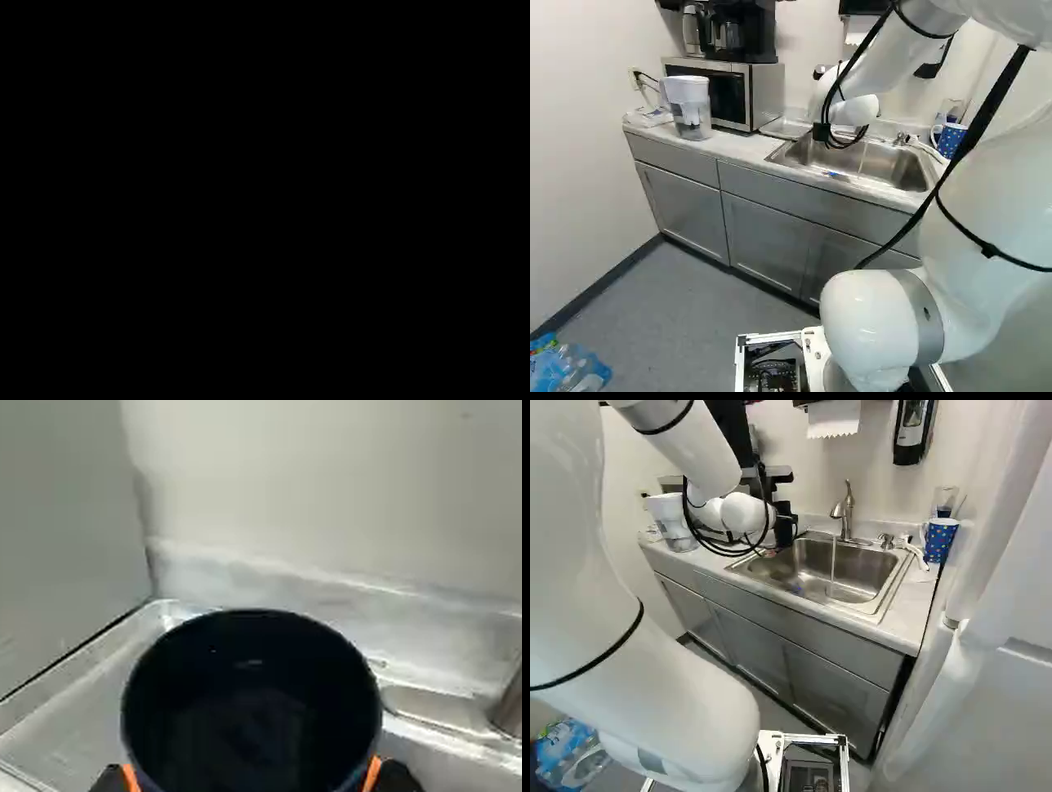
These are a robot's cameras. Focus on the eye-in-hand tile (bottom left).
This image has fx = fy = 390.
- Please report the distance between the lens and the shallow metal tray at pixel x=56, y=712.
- It's about 41.4 centimeters away.
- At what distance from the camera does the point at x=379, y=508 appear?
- It's roughly 47.5 centimeters from the lens.
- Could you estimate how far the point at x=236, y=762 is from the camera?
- It's about 16.4 centimeters away.
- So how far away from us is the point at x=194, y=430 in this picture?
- About 53.5 centimeters.
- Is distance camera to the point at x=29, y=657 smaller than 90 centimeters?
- yes
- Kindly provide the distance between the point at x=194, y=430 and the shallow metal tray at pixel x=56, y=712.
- 37.7 centimeters or so.
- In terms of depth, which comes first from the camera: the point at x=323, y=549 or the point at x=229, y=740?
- The point at x=229, y=740.
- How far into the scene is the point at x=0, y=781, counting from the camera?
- Close to 32.9 centimeters.
